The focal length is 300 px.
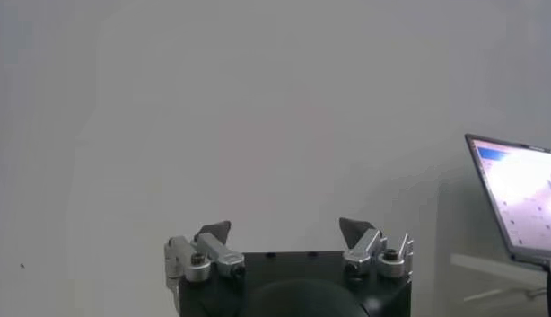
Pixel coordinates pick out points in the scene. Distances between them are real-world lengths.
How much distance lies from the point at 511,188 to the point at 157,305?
0.687m

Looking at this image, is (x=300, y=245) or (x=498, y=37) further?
(x=498, y=37)

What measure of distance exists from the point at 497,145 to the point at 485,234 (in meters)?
0.204

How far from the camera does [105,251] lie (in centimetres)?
49.4

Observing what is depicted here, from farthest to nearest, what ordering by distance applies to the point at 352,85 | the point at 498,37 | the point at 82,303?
1. the point at 498,37
2. the point at 352,85
3. the point at 82,303

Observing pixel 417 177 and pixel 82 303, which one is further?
pixel 417 177

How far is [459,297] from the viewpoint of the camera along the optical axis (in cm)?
63.1

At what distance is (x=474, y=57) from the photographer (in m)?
0.699

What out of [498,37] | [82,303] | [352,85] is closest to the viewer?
[82,303]

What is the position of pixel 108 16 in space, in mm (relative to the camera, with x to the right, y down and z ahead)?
(-289, -245, 516)

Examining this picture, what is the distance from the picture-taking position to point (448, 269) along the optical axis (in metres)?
0.634

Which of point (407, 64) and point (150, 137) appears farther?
point (407, 64)

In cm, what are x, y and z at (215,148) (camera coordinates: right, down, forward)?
(-10.9, -1.8, 54.6)

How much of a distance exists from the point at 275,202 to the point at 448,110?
454 mm

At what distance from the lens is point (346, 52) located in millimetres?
621

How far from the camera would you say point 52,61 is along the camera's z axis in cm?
49.3

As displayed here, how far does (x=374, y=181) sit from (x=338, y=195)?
0.086m

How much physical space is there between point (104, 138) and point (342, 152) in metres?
0.437

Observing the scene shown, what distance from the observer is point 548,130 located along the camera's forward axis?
0.737m

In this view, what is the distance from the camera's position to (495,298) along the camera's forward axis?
464mm

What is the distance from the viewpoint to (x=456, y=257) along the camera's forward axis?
52.5 centimetres

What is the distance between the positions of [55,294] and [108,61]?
38.9 cm

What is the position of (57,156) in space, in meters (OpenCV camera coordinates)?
(-0.356, -0.003, 0.487)
